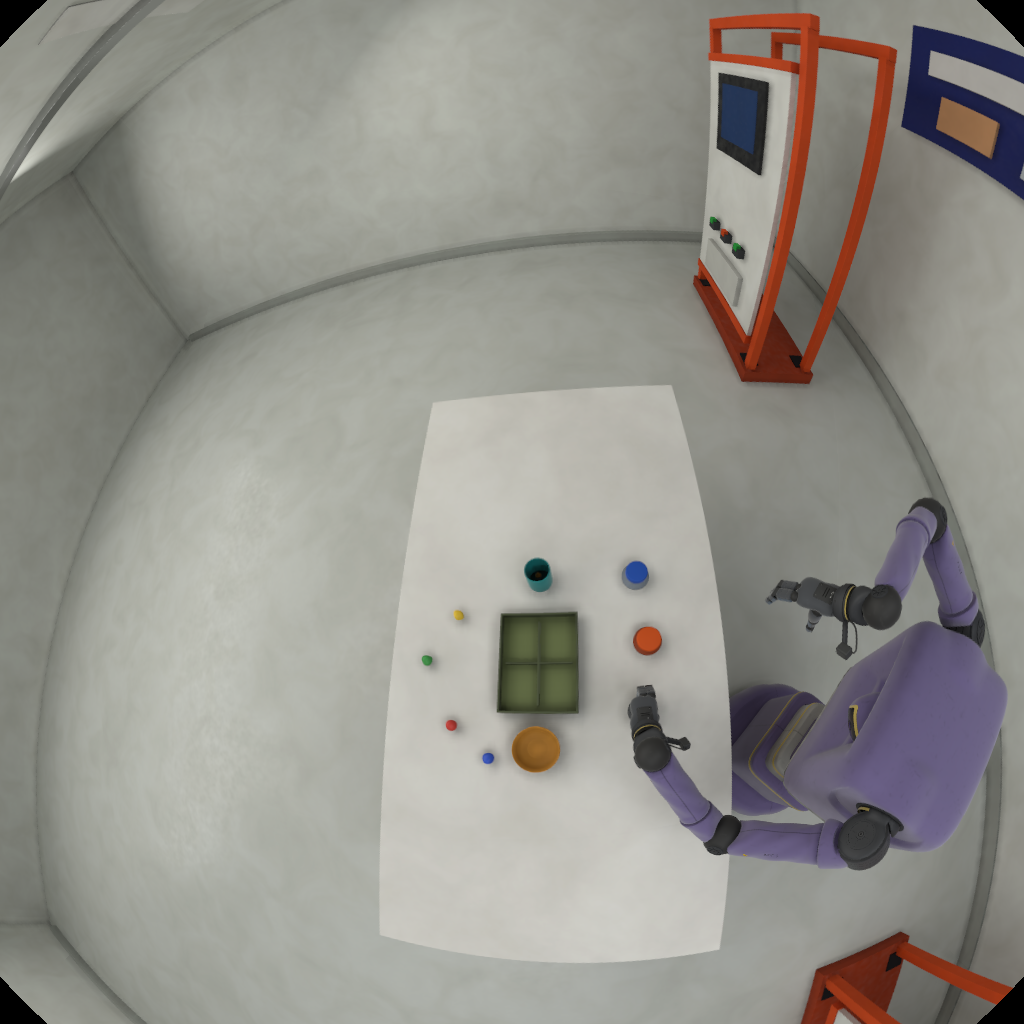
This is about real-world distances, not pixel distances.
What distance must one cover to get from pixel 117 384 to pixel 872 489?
7.345 m

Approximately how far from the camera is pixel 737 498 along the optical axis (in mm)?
1974

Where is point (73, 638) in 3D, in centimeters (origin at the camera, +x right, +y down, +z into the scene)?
(-422.0, 121.7, 226.4)

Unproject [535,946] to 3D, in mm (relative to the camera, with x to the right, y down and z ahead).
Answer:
(59, 1085, 632)

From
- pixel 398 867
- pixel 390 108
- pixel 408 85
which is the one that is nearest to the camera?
pixel 398 867

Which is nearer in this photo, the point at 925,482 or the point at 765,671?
the point at 765,671

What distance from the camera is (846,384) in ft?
7.280

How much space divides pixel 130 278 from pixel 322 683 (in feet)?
18.971

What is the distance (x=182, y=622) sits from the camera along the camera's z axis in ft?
7.068

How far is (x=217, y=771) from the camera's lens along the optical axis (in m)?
1.639

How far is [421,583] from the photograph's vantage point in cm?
118.3

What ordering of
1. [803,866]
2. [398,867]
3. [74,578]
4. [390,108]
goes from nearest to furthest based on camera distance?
[398,867] < [803,866] < [390,108] < [74,578]

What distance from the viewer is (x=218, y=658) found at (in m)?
1.991

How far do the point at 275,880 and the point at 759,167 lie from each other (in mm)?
4458

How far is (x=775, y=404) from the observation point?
7.299 feet

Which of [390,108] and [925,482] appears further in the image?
[390,108]

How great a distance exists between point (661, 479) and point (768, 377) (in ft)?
5.902

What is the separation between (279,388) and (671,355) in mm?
3162

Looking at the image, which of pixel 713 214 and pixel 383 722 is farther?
pixel 713 214

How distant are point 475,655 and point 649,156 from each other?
4225 mm

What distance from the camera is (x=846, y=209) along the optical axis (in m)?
1.896

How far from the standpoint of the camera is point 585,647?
1.020 metres

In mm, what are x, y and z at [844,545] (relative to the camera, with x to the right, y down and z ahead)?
(1773, 179, 1724)
